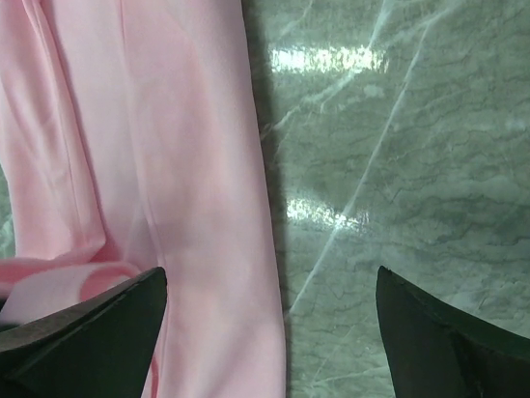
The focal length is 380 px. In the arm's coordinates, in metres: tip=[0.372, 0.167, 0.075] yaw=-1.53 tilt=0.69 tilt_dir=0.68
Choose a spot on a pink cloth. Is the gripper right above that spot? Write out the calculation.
Pink cloth: at (115, 101)
Spot straight below the gripper: (324, 230)
Offset right in the image ~ -0.134 m
Offset up in the image ~ 0.065 m
Image right, in the arm's axes = (cos(yaw), sin(yaw)) = (cos(-1.53), sin(-1.53)) = (0.041, -0.999)
Image up, in the arm's axes = (-sin(yaw), cos(yaw)) = (0.999, 0.041)
Move = offset right * image right + offset up * image up = -0.134 * (0.041, -0.999) + 0.065 * (0.999, 0.041) = (0.059, 0.137) m
Target = tip + move = (0.372, 0.167) + (0.059, 0.137) = (0.431, 0.304) m
Distance to move = sqrt(0.059**2 + 0.137**2) = 0.149 m
Lined up (within 0.02 m)? 0.149 >= 0.02, so no
